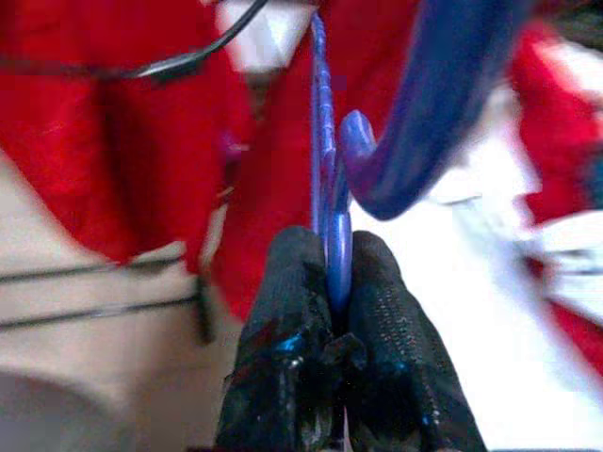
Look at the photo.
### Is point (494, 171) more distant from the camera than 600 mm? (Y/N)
N.

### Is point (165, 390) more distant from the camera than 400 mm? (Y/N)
Y.

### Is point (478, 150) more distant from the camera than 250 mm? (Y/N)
Y.

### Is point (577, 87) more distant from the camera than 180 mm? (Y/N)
Y.

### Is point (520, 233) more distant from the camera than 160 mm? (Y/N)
Y.

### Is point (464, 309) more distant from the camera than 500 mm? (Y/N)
N.

